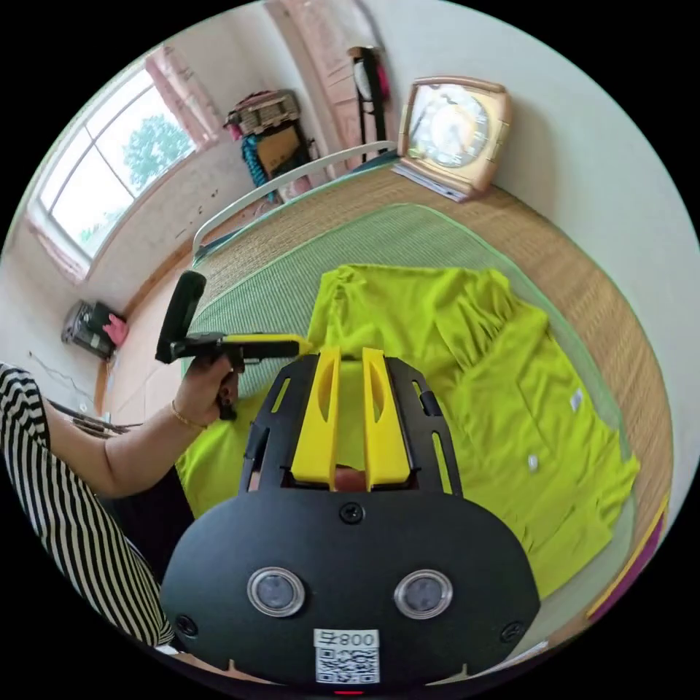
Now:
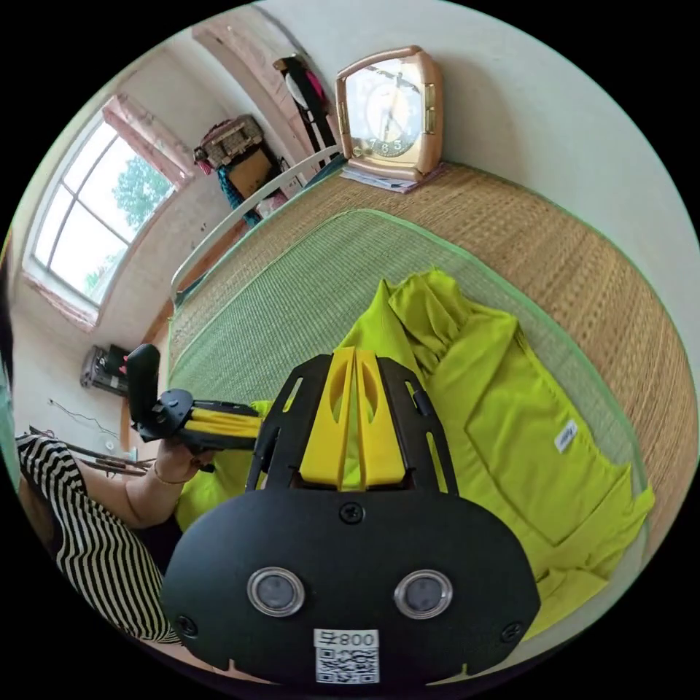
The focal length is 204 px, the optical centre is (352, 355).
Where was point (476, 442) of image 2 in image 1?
[524, 394]
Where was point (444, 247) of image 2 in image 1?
[494, 254]
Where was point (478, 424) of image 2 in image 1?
[525, 382]
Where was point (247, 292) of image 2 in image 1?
[300, 253]
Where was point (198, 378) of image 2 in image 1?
[232, 330]
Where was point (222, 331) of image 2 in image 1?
[267, 285]
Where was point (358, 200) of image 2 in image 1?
[415, 197]
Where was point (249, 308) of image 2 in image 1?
[305, 268]
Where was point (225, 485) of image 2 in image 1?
hidden
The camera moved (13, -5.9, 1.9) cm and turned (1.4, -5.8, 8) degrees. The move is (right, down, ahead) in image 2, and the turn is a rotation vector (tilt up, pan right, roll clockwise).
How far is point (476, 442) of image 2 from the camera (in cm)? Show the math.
Same point in image 1: (524, 394)
Lens distortion: too large to triangulate
Estimated depth ≈ 16.5 cm
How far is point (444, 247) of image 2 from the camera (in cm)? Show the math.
Same point in image 1: (494, 254)
Lens distortion: too large to triangulate
Estimated depth ≈ 25.8 cm
